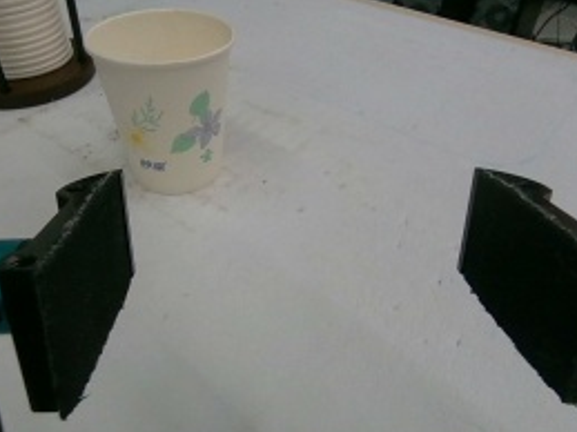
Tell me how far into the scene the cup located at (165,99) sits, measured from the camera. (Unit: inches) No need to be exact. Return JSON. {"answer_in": 9}
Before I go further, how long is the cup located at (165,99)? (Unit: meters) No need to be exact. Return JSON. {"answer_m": 0.10}
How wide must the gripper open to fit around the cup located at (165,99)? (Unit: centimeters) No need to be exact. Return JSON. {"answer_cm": 6}
